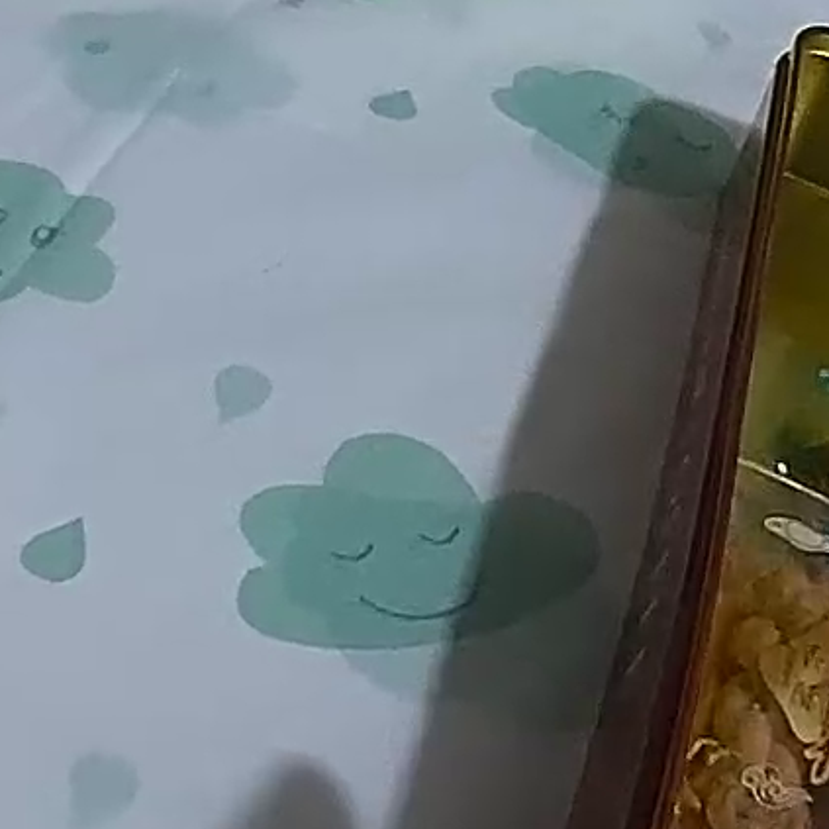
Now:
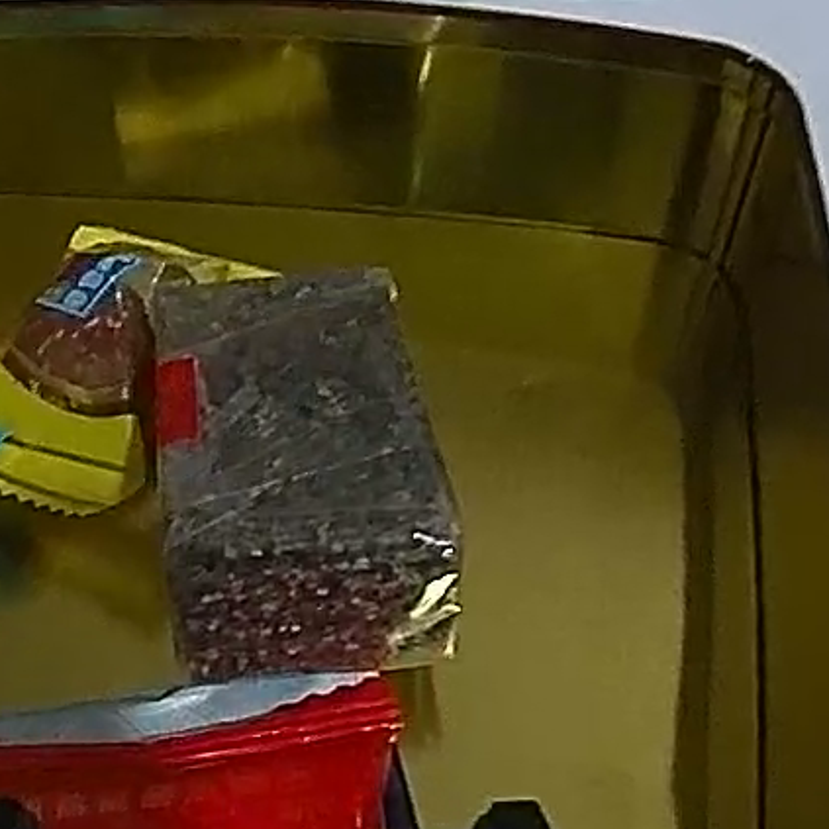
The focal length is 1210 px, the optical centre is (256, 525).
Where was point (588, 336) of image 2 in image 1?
out of view
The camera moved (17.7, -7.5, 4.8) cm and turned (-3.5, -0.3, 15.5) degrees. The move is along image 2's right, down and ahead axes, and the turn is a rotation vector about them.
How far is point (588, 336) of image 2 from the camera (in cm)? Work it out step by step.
Match in image 1: out of view, so can't triangulate
Depth by eye ≈ 19.8 cm
